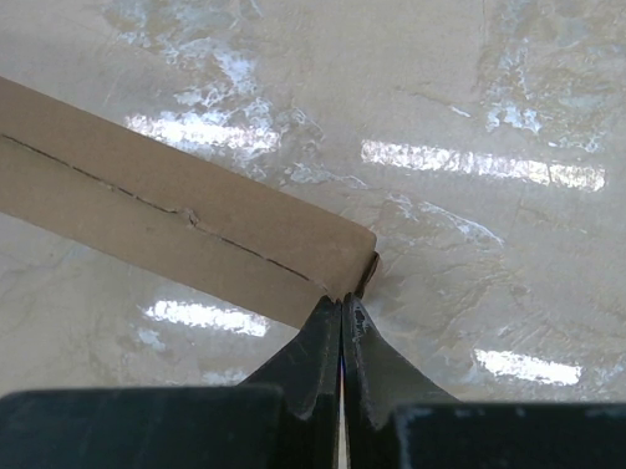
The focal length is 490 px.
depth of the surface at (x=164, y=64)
Somewhere near 0.301 metres.
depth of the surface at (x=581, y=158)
Somewhere near 0.258 metres.
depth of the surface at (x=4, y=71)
Somewhere near 0.320 metres.
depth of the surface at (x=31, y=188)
Somewhere near 0.172 metres.
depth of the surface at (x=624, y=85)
Somewhere near 0.254 metres.
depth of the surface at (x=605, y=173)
Somewhere near 0.256 metres.
